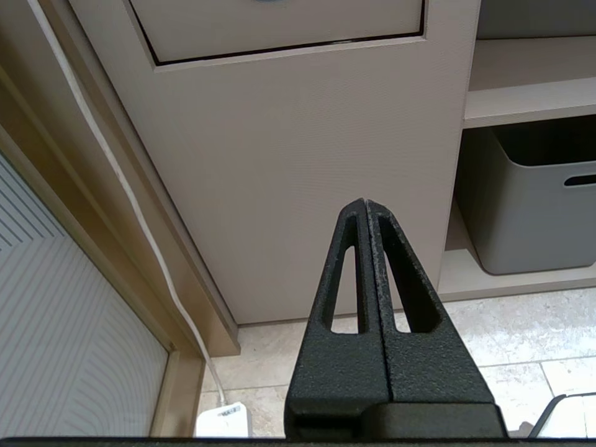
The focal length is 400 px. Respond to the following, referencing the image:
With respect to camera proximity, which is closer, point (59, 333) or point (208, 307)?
point (59, 333)

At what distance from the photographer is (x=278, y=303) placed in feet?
2.619

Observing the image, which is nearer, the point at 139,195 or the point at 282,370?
the point at 139,195

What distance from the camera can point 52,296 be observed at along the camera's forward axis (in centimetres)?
46.6

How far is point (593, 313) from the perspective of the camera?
2.452 ft

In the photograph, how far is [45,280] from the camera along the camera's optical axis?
0.458m

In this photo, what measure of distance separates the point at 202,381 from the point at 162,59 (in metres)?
0.603

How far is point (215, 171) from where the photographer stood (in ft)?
1.818

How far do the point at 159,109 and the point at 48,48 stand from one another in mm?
120

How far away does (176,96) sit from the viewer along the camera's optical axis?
0.473 meters

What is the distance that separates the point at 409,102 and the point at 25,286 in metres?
0.465

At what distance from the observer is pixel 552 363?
27.54 inches

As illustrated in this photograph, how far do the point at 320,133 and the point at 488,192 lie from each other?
0.377 metres

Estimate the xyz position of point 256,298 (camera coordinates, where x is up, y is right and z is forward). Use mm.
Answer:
(-146, -79, 786)

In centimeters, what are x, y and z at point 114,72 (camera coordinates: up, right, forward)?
(16.1, -19.5, 45.0)

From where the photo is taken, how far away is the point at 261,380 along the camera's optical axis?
79.3 centimetres

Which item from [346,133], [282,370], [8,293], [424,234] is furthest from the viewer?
[282,370]

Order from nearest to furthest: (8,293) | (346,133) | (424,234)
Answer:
(8,293) → (346,133) → (424,234)

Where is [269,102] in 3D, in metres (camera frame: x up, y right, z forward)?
(0.142, -0.033, 0.481)

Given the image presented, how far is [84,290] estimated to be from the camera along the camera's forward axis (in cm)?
51.9

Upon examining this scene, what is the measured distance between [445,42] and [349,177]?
8.21 inches

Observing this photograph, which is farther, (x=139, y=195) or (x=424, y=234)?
(x=424, y=234)

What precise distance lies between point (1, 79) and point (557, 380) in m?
0.888
